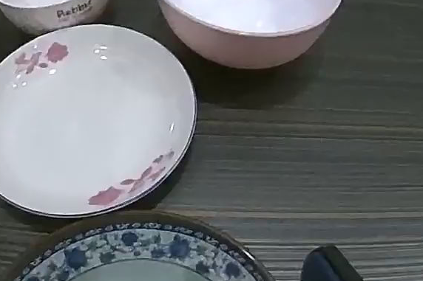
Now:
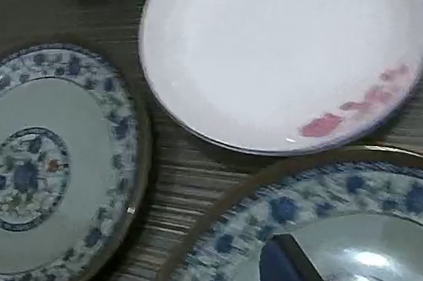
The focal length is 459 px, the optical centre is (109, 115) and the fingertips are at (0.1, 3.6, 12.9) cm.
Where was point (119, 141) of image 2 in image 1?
out of view
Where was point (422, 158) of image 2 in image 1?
[181, 218]
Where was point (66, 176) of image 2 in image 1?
out of view
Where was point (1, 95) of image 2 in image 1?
out of view
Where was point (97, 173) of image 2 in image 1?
out of view
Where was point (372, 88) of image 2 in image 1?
[146, 168]
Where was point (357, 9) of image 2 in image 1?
[141, 107]
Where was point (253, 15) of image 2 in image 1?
[59, 110]
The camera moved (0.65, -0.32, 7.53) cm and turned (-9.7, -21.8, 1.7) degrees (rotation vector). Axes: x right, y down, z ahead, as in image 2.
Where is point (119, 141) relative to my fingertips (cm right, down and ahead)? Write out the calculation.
Match in image 1: out of view, so can't triangulate
Estimated depth ≈ 25.9 cm
Right of the camera = (x − centre x) × depth / focal length = (119 − 109) × 25.9 / 459 = 0.6 cm
Down from the camera = (y − centre y) × depth / focal length = (141 − 115) × 25.9 / 459 = 1.5 cm
Offset = (right, down, depth) − fingertips = (0.6, 1.5, 25.9) − (0.1, 3.6, 12.9) = (0.5, -2.1, 13.0) cm
Between the fingers? no
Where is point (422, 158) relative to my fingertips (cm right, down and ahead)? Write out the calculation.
Match in image 1: (181, 218)
Lens distortion: too large to triangulate
Estimated depth ≈ 16.8 cm
Right of the camera ≈ 13.9 cm
Down from the camera ≈ 1.9 cm
Offset = (right, down, depth) − fingertips = (13.9, 1.9, 16.8) − (0.1, 3.6, 12.9) = (13.8, -1.7, 3.9) cm
Between the fingers? no
